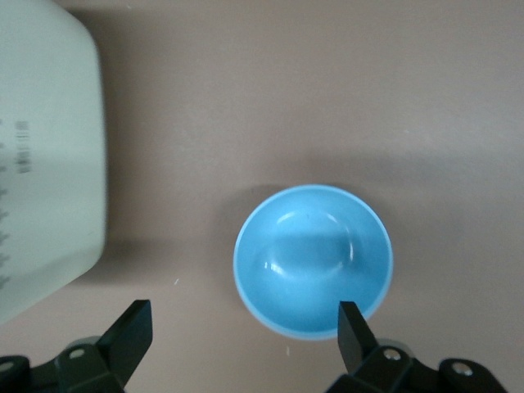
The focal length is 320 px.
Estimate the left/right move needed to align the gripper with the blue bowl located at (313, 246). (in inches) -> 2.3 in to the right, more or less.
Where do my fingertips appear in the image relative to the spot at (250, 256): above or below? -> In the image, the fingertips are below the spot at (250, 256).
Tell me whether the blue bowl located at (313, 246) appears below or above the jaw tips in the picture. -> In the picture, the blue bowl located at (313, 246) is above the jaw tips.
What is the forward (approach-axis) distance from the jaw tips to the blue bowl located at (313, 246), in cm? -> That'd be 14.5 cm.
